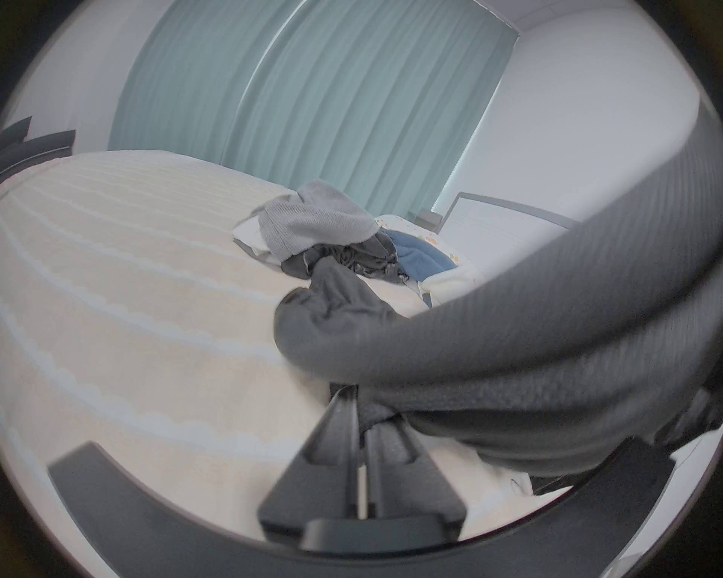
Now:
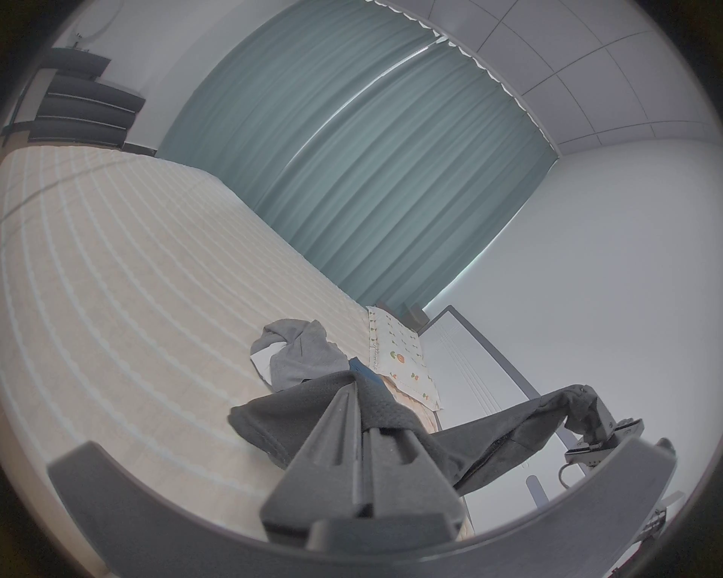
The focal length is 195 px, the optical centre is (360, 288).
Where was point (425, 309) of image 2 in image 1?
[434, 209]
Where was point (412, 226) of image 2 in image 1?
[391, 125]
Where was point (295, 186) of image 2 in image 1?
[252, 128]
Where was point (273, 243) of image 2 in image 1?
[245, 177]
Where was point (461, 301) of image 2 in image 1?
[470, 184]
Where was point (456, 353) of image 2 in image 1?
[486, 230]
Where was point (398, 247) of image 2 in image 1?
[384, 150]
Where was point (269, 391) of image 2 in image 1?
[270, 267]
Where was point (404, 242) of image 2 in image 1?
[388, 144]
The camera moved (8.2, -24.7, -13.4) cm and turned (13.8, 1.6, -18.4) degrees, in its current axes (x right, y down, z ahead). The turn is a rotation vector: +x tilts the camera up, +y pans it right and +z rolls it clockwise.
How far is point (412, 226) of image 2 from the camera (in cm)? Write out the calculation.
Same point in image 1: (391, 125)
Lens distortion: too large to triangulate
Estimated depth ≈ 152.8 cm
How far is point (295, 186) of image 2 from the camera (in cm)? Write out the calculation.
Same point in image 1: (252, 128)
Lens distortion: too large to triangulate
Estimated depth ≈ 143.9 cm
